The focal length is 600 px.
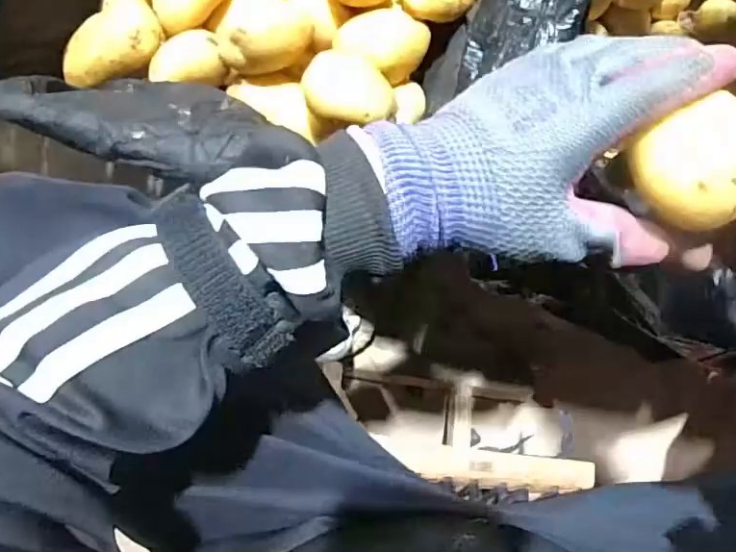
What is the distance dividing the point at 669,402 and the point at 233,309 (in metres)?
0.688

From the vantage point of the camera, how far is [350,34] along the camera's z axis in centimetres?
49.9

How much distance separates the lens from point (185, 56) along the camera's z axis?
0.478 metres

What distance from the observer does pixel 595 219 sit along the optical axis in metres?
0.230

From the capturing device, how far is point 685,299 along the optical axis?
34.5 centimetres

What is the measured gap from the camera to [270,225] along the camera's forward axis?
20.4 centimetres

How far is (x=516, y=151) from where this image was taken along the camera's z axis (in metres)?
0.212

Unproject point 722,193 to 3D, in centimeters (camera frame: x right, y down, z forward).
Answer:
(14.2, -3.3, 20.7)

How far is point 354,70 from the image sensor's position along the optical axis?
18.35 inches

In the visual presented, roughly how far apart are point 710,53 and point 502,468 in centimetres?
38.6

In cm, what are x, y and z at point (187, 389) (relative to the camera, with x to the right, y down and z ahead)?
(-6.9, 4.3, 21.6)

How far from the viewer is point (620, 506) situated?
0.386m

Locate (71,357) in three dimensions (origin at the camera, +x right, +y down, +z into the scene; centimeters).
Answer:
(-10.6, 2.9, 19.1)

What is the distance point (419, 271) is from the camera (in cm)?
67.5
